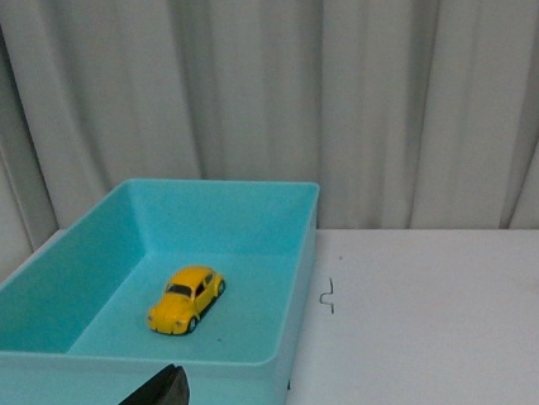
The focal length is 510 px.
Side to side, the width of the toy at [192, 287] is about 47 mm.
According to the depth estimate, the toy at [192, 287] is 502 mm from the camera.
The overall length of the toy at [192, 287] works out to 81 mm.
